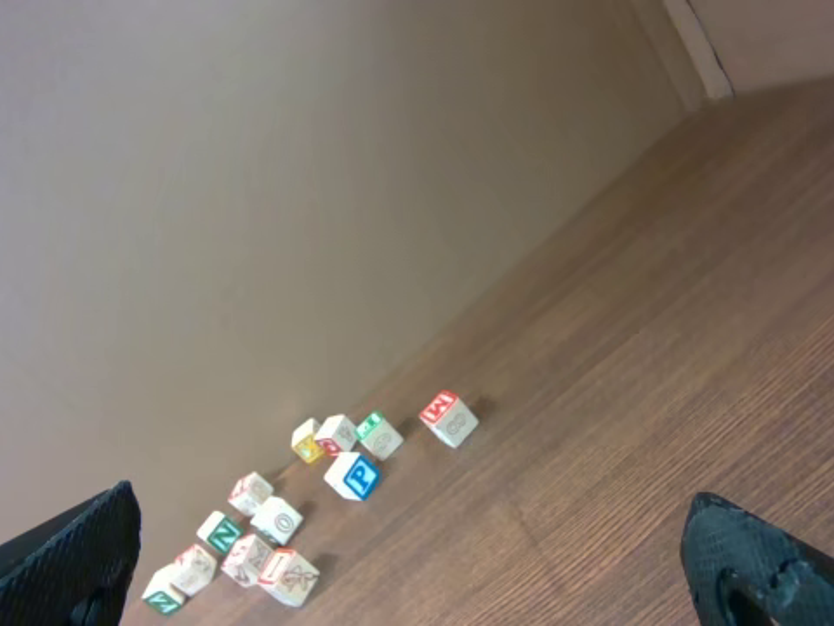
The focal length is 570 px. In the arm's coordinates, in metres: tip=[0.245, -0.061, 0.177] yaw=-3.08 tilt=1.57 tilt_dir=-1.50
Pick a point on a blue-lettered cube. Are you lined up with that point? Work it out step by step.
Blue-lettered cube: at (353, 472)
Spot straight below the gripper: below the picture
Error right in the picture ≈ -0.201 m
Error up in the picture ≈ 0.314 m
Picture right, in the arm's axes = (cos(yaw), sin(yaw)) = (cos(-3.08), sin(-3.08)) = (-0.998, -0.062)
Picture up, in the arm's axes = (-sin(yaw), cos(yaw)) = (0.062, -0.998)
Move = error right * picture right + error up * picture up = -0.201 * (-0.998, -0.062) + 0.314 * (0.062, -0.998) = (0.220, -0.301) m
New position = tip + move = (0.245, -0.061) + (0.220, -0.301) = (0.465, -0.362) m
Length of the move = sqrt(0.220^2 + (-0.301)^2) = 0.373 m
Lined up (within 0.02 m)? 0.373 >= 0.02, so no
